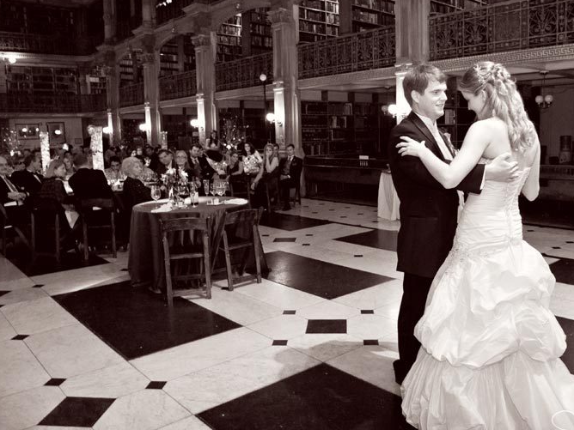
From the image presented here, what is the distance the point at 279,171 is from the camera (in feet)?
33.5

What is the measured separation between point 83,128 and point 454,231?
24492 millimetres

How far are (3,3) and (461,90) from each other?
82.8ft

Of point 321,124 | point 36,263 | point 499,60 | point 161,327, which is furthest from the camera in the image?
point 321,124

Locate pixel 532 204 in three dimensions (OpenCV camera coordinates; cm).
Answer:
(445, -19, 979)

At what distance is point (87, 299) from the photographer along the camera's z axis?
5.17 meters

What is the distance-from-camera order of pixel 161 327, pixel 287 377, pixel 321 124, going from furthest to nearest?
pixel 321 124, pixel 161 327, pixel 287 377

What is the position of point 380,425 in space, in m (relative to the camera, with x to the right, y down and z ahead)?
(0.46, 1.04, 2.67)

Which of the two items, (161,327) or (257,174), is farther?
(257,174)

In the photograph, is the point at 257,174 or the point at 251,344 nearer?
the point at 251,344

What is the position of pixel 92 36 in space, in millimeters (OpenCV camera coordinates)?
(-8456, -7768, 23909)

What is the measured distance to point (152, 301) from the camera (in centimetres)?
499

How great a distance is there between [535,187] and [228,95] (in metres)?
13.6

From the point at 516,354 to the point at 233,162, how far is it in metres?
8.26

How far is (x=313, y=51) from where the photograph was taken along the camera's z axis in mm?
12408

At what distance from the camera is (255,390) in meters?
3.13

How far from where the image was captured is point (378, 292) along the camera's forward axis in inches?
198

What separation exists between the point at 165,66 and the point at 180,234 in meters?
16.5

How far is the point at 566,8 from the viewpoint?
7880 mm

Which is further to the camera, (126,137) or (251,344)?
(126,137)

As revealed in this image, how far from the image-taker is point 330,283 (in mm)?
5368

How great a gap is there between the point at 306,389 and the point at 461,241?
1.28 meters

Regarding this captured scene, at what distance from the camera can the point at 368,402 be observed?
9.54 ft
